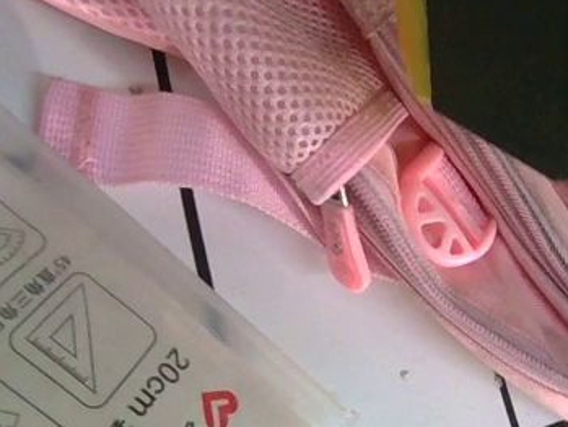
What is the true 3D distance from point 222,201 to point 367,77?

5.4 cm

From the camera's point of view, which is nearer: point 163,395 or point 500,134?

point 500,134

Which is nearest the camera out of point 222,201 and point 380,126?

point 380,126

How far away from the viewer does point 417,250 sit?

16.9 cm

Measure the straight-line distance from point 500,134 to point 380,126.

4.3 cm

